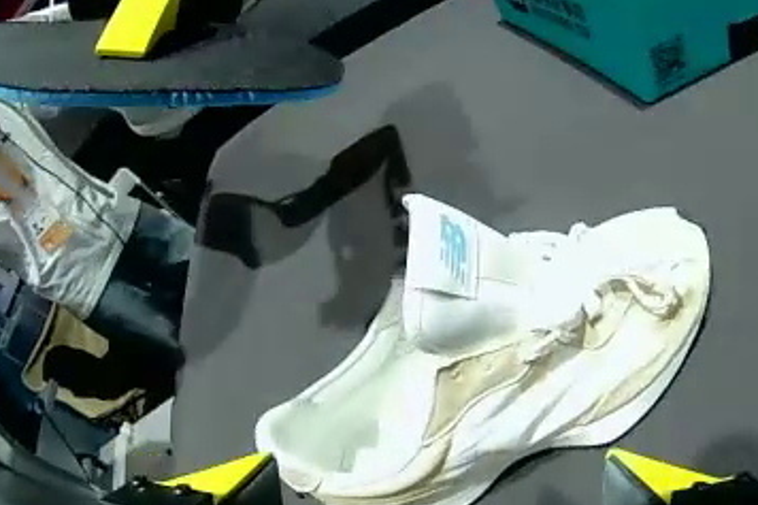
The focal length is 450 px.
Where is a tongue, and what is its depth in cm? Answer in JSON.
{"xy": [463, 282], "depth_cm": 18.0}
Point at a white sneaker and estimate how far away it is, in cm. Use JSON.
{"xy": [514, 346], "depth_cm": 20.2}
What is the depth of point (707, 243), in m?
0.284
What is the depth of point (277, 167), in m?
0.666
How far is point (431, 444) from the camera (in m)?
0.207
